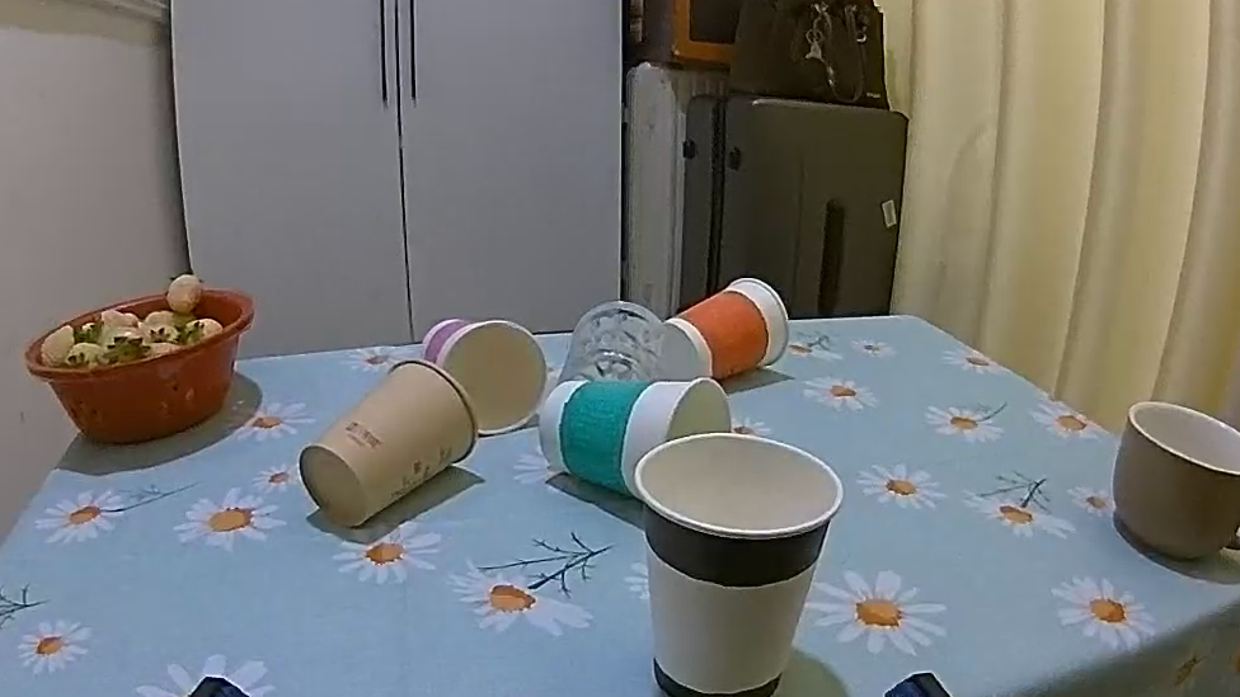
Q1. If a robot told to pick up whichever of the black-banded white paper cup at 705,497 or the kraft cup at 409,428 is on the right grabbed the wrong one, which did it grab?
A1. The kraft cup

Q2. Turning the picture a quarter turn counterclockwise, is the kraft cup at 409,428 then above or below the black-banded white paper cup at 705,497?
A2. Below

